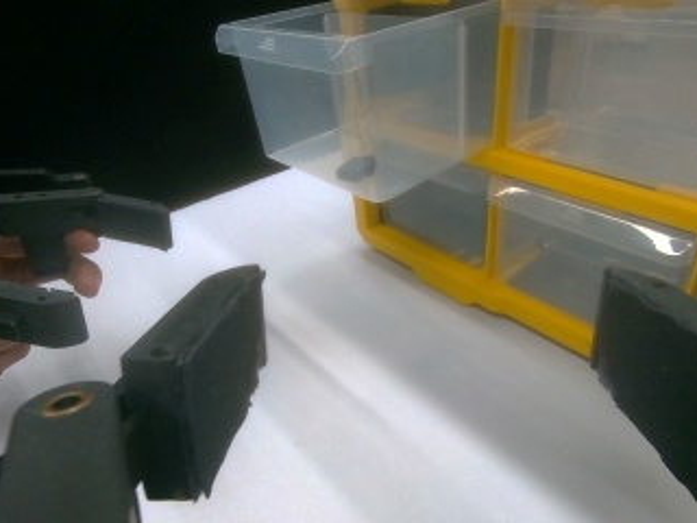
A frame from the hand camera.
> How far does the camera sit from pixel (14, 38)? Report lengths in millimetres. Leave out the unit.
848
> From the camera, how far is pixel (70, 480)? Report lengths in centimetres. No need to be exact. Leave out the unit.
5
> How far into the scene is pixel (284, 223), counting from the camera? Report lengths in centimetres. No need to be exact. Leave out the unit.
49
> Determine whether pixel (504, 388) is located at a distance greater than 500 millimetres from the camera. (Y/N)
N
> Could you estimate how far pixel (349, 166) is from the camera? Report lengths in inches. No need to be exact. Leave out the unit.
10
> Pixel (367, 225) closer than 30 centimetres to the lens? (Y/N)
N
